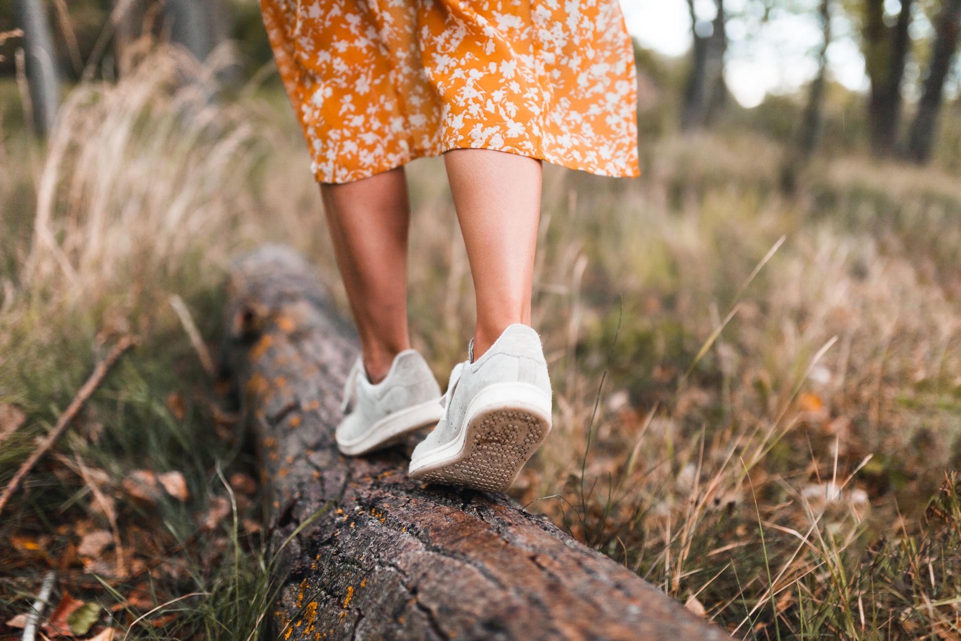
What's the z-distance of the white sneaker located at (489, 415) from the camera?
0.673 m
